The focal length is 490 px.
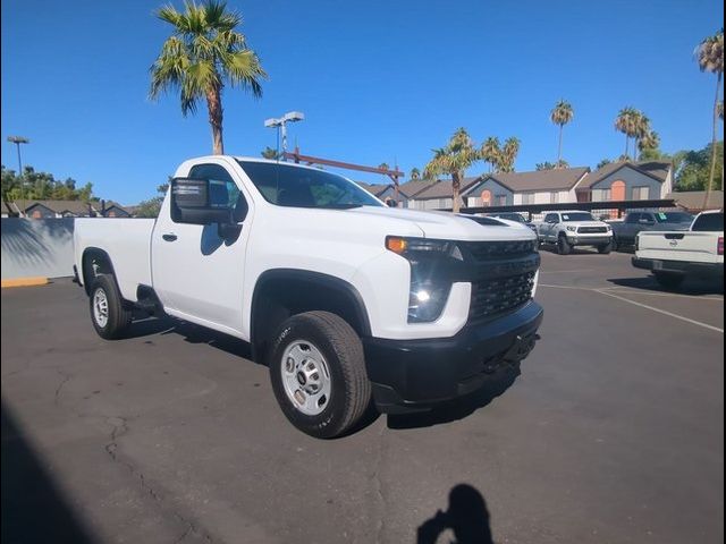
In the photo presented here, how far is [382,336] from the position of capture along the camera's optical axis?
2924mm

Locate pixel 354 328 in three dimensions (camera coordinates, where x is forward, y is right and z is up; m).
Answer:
(3.29, -0.06, -0.38)

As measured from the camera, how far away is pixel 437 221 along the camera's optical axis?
3.20 metres

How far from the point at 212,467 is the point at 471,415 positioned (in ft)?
6.38

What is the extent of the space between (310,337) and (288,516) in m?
1.10

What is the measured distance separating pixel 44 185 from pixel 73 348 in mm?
3806

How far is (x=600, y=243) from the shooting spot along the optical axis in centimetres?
2017

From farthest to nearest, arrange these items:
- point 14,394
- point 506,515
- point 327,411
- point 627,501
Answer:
point 327,411 > point 506,515 > point 627,501 > point 14,394

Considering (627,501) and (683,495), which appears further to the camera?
(627,501)

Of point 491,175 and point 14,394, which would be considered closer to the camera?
point 14,394

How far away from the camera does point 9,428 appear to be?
121cm

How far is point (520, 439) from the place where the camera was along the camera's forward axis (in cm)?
337

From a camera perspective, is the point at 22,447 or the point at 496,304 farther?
the point at 496,304

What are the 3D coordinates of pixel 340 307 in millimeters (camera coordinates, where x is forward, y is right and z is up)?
(3379, -152, -246)

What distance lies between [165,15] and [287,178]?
8.41m

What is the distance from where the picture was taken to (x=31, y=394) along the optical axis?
158 cm

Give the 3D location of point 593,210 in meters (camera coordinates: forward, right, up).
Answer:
(35.62, 16.75, 4.49)

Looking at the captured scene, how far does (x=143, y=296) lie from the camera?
5121 mm

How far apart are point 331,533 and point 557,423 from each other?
6.00 ft

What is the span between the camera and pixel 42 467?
1881mm

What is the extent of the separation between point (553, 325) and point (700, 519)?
554 centimetres

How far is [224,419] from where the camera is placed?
3775 millimetres

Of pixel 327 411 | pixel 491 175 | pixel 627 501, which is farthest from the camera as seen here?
pixel 491 175
